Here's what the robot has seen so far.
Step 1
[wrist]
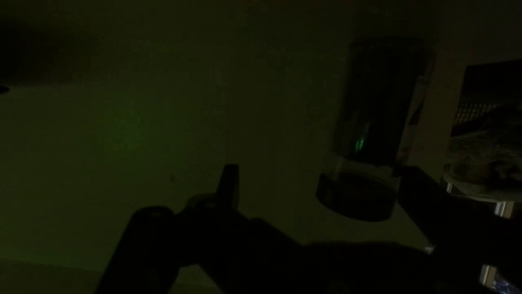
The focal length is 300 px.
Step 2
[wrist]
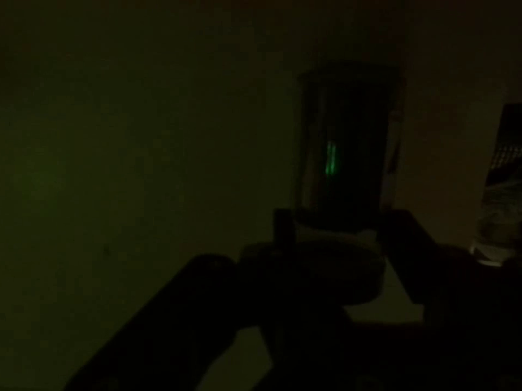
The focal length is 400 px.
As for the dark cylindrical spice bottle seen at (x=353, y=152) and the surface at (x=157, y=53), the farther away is the surface at (x=157, y=53).
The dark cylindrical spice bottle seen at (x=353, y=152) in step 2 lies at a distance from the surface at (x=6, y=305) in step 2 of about 26 centimetres.
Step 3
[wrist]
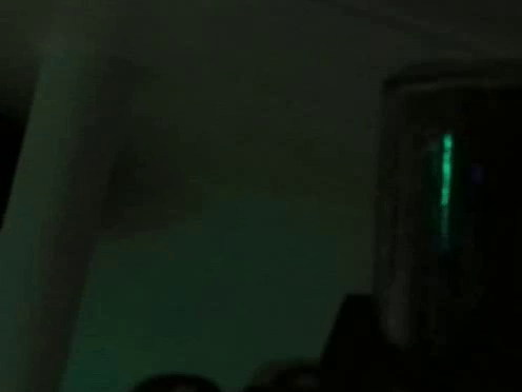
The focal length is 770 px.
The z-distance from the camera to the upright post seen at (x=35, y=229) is 27 centimetres.
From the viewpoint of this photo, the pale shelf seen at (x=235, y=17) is 23 centimetres away.
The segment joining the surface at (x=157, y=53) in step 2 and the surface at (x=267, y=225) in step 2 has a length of 13 centimetres.
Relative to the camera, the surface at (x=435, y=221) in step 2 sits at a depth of 26 centimetres.
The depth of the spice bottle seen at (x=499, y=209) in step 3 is 13 centimetres.
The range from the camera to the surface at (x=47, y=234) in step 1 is 31 centimetres.
